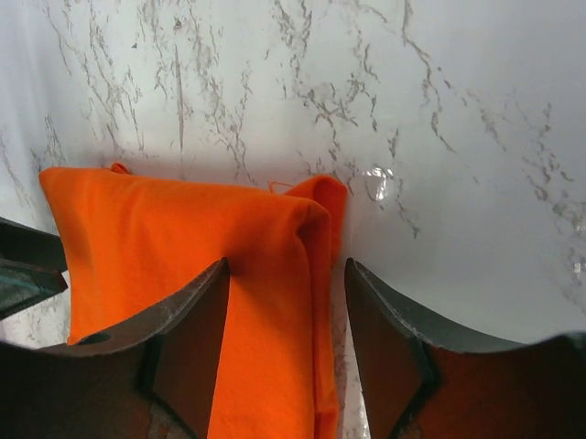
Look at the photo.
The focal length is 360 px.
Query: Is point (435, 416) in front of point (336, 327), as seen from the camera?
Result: yes
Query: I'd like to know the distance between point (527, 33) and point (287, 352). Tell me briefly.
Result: Somewhere around 13.4 centimetres.
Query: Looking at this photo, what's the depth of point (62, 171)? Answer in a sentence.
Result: It's roughly 22.9 centimetres from the lens.
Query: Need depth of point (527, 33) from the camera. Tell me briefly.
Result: About 10.3 centimetres from the camera.
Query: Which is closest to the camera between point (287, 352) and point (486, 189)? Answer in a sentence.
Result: Pretty sure it's point (486, 189).
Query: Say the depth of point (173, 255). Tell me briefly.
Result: About 16.1 centimetres from the camera.
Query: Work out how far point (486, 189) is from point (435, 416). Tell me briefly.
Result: Somewhere around 8.1 centimetres.
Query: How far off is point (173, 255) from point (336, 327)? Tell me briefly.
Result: 8.1 centimetres
